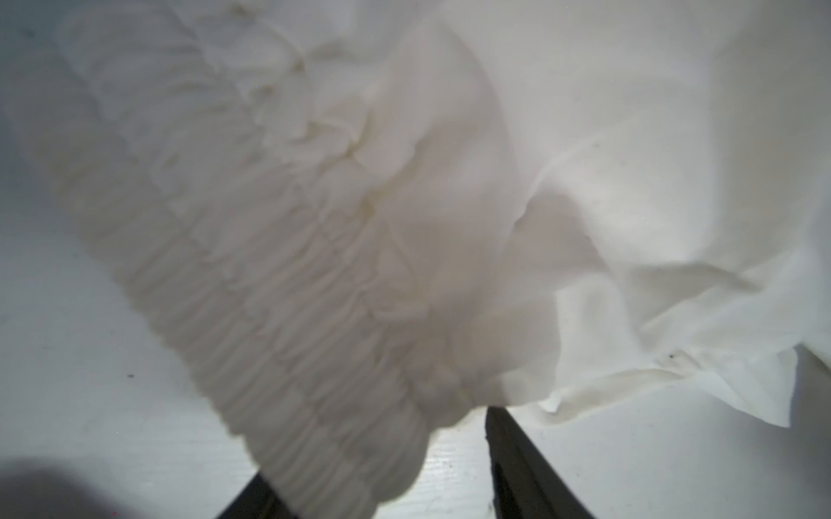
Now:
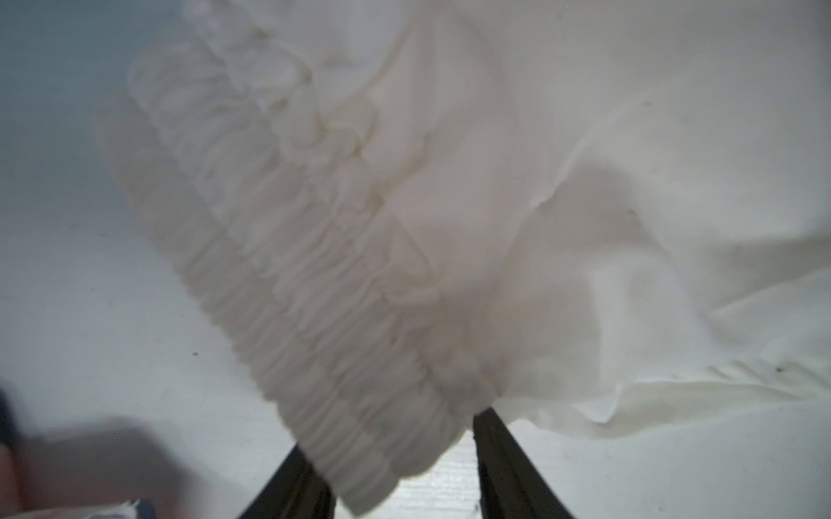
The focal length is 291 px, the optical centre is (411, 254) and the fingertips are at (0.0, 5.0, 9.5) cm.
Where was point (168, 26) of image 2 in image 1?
out of view
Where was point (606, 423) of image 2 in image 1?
[555, 412]
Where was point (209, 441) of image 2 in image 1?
[149, 472]
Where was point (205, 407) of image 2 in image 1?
[144, 435]
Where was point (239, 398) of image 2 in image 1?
[186, 420]
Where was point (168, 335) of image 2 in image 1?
[93, 356]
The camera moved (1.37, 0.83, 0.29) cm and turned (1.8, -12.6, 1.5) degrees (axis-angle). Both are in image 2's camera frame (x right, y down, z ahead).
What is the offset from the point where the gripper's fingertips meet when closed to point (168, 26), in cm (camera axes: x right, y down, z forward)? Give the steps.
Match in image 1: out of view, so can't triangulate
Depth by eye ≈ 11.3 cm
Right of the camera ≈ -9.5 cm
Down from the camera ≈ -8.3 cm
Offset = (right, down, depth) − fingertips = (-9.5, -8.3, 11.3) − (0.0, 5.0, 9.5) = (-9.5, -13.3, 1.8) cm
Between the fingers? no
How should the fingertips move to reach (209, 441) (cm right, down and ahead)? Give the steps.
Match in image 1: (149, 472)
Lens distortion: small
With the camera's turn undone = (149, 472) rotated by (-1.8, 12.6, -1.5) degrees = (248, 458)
Parallax in x = 248 − 209 = 39 px
Pixels from centre = 248 − 411 = -163 px
Depth = (focal length × move right − pixels from centre × move ahead) ÷ parallax = (291 × 1.37 − (-163) × 0.29) ÷ 39 = (398.67 − (-47.27)) ÷ 39 = 445.94 ÷ 39 = 11.4 cm
Right of the camera ≈ -7.9 cm
Down from the camera ≈ 6.9 cm
Offset = (right, down, depth) − fingertips = (-7.9, 6.9, 11.4) − (0.0, 5.0, 9.5) = (-7.9, 1.9, 1.9) cm
Between the fingers? no
